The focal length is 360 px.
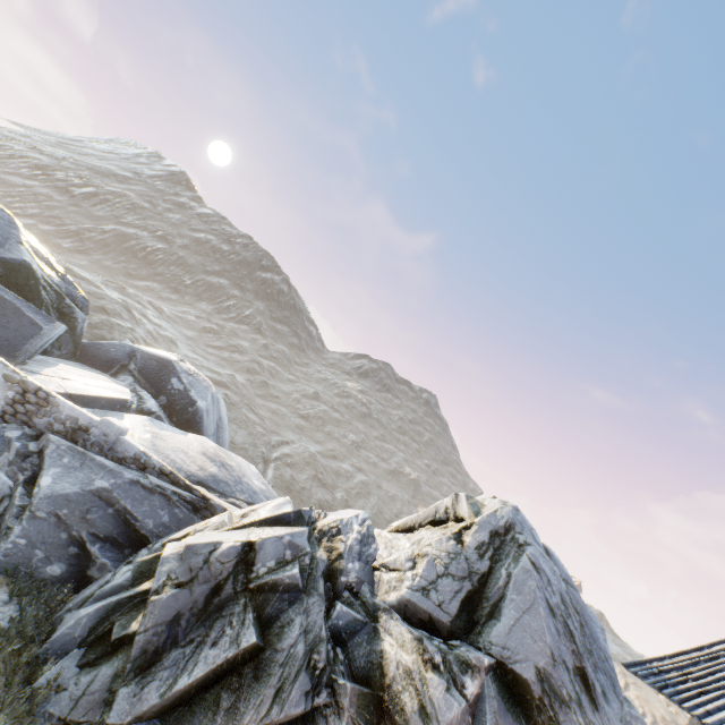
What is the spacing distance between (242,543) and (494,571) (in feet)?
17.0

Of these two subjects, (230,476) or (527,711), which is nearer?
(527,711)

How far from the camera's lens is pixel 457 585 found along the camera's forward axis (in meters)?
7.05

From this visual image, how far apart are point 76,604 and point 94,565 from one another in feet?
3.65

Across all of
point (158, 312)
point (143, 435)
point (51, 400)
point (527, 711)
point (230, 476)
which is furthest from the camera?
point (158, 312)

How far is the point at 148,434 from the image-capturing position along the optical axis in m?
14.7

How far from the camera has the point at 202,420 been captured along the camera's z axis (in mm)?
19562

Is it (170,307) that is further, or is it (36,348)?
(170,307)

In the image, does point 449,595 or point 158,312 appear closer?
point 449,595

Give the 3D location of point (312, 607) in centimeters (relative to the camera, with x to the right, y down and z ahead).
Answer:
(-97, 474, 700)

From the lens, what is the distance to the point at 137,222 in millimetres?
78750

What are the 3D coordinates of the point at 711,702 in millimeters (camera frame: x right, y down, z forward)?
(6138, 5979, 6367)

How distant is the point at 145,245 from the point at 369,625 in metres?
87.4

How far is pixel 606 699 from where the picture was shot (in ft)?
23.7

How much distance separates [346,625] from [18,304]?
1532 cm

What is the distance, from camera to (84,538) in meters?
8.77

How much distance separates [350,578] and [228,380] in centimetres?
4375

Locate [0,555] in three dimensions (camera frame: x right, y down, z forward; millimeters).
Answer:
(-7898, 4215, 7910)

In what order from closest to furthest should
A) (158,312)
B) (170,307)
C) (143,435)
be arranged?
(143,435) < (158,312) < (170,307)

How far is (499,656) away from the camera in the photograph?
6.16 m

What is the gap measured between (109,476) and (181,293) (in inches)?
2910

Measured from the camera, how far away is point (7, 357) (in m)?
12.9

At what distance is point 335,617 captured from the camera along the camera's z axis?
6.95 m
